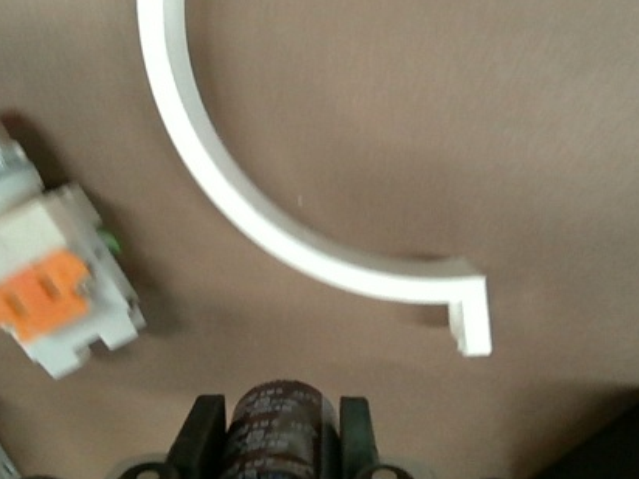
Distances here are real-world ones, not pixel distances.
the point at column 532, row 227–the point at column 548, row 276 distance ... 1.8 cm
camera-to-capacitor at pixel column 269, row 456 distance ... 13.0 cm
